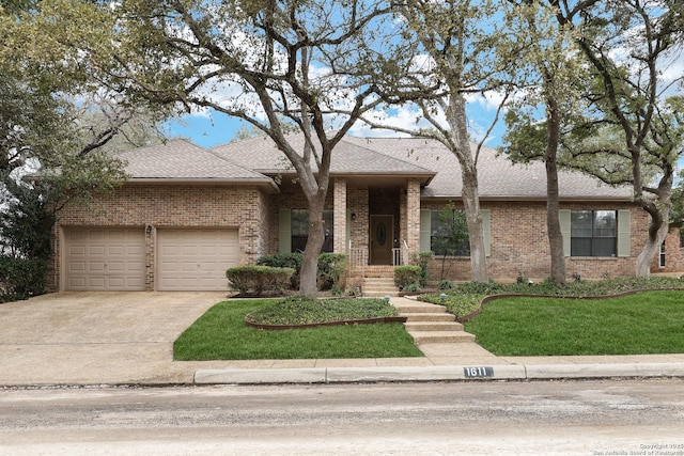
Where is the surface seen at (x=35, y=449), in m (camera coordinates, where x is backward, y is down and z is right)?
(-4.55, 2.08, -2.88)

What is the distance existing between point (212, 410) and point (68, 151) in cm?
1198

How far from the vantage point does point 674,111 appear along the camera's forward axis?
17.0 meters

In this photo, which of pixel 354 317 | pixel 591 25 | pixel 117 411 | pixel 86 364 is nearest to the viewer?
pixel 117 411

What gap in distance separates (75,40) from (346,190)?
476 inches

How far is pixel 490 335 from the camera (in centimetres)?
969

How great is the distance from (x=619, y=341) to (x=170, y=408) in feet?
26.5

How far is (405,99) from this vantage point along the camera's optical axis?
10156mm

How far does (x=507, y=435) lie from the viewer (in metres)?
4.80

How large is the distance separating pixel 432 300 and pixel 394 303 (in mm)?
988

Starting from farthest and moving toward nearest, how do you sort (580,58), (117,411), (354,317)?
(580,58) → (354,317) → (117,411)

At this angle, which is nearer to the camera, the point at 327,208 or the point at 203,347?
the point at 203,347

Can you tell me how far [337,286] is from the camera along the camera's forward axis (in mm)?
15367

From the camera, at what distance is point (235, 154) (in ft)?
65.9

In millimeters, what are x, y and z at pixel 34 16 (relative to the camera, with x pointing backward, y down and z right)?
(-9531, -4170, -6055)

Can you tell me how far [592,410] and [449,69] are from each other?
6.89m

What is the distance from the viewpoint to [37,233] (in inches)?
617

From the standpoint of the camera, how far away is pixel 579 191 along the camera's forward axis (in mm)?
19969

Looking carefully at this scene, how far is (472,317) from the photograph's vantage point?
10742 mm

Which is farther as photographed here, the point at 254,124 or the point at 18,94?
the point at 18,94

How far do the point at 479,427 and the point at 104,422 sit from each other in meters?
4.12

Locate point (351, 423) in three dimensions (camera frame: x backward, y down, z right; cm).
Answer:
(-526, 213, 10)

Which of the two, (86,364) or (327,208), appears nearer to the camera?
(86,364)
